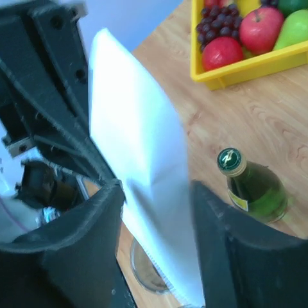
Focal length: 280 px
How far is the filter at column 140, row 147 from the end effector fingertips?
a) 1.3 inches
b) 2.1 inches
a
